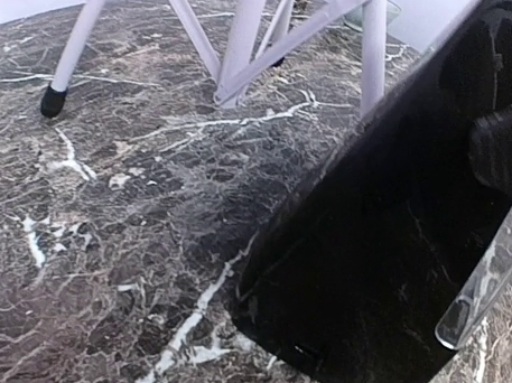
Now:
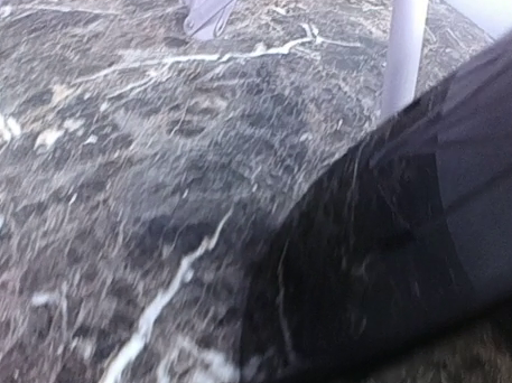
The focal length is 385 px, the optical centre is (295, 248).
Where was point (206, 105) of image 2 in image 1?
[234, 158]
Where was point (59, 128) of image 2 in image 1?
[126, 173]
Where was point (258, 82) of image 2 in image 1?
[271, 140]
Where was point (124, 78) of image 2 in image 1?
[170, 138]
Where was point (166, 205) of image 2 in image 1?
[212, 227]
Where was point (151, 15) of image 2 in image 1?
[183, 87]
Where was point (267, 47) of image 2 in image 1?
[275, 112]
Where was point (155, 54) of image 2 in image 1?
[191, 119]
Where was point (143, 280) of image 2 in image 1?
[199, 275]
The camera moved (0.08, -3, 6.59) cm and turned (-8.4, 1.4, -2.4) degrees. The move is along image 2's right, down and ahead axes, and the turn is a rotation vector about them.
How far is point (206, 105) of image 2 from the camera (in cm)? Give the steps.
In image 1: (234, 158)
Lens distortion: too large to triangulate
Depth by eye ≈ 19.7 cm
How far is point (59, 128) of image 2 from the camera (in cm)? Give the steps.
In image 1: (126, 173)
Lens distortion: too large to triangulate
Depth by eye ≈ 15.9 cm
